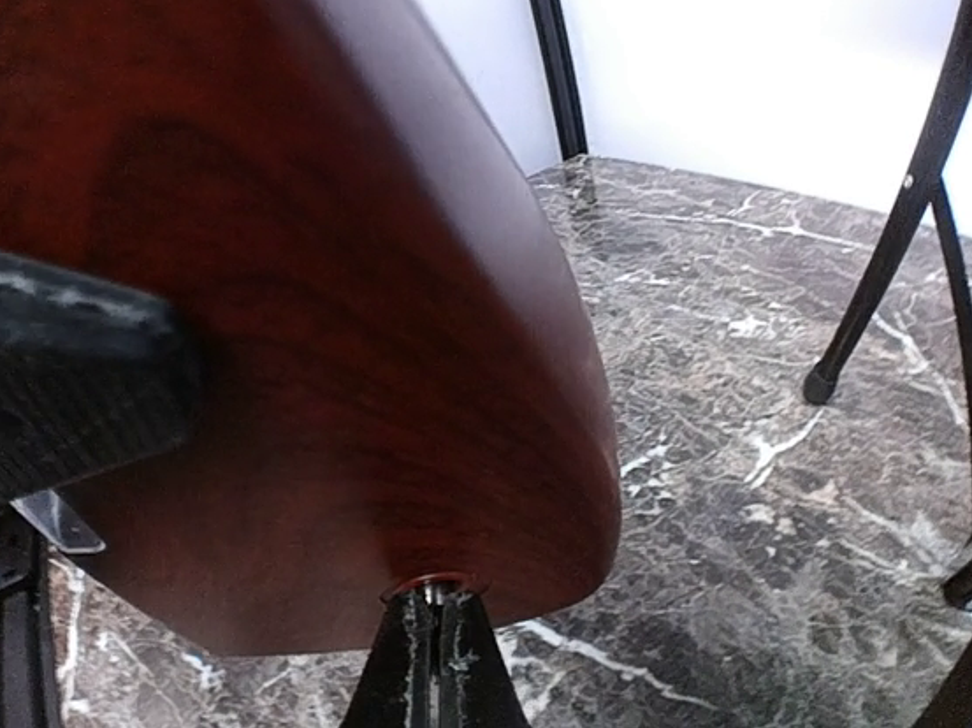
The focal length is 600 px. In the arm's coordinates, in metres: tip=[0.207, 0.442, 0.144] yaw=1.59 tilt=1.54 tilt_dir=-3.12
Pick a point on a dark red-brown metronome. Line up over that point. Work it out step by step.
Dark red-brown metronome: at (239, 240)
Spot straight below the gripper: (434, 617)
Gap right in the image ≈ 0.001 m
Gap up in the image ≈ -0.013 m (measured parallel to the ground, though from here the point appears above the landing spot)
Image right, in the arm's axes = (cos(yaw), sin(yaw)) = (cos(1.59), sin(1.59)) = (-0.019, 1.000)
Image up, in the arm's axes = (-sin(yaw), cos(yaw)) = (-1.000, -0.019)
Move = gap right × image right + gap up × image up = 0.001 × (-0.019, 1.000) + (-0.013) × (-1.000, -0.019) = (0.013, 0.001) m
Target = tip + move = (0.207, 0.442) + (0.013, 0.001) = (0.220, 0.443) m
Length of the move = √(0.013² + 0.001²) = 0.013 m
Lined up already (within 0.02 m)? 0.013 < 0.02, so yes
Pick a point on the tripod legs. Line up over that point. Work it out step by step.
Tripod legs: at (923, 187)
Spot straight below the gripper: (434, 617)
Gap right in the image ≈ 0.183 m
Gap up in the image ≈ 0.107 m
Image right, in the arm's axes = (cos(yaw), sin(yaw)) = (cos(1.59), sin(1.59)) = (-0.019, 1.000)
Image up, in the arm's axes = (-sin(yaw), cos(yaw)) = (-1.000, -0.019)
Move = gap right × image right + gap up × image up = 0.183 × (-0.019, 1.000) + 0.107 × (-1.000, -0.019) = (-0.110, 0.181) m
Target = tip + move = (0.207, 0.442) + (-0.110, 0.181) = (0.097, 0.623) m
Length of the move = √((-0.110)² + 0.181²) = 0.212 m
Lined up already (within 0.02 m)? 0.212 ≥ 0.02, so no
